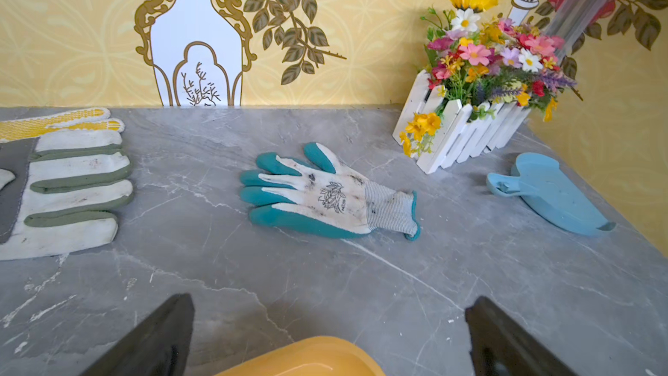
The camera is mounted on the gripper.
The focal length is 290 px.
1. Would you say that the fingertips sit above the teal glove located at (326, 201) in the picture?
no
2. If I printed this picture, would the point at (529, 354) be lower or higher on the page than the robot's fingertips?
lower
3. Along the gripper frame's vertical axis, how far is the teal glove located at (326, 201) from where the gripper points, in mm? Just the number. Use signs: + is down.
123
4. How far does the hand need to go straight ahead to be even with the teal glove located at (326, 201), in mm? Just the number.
224
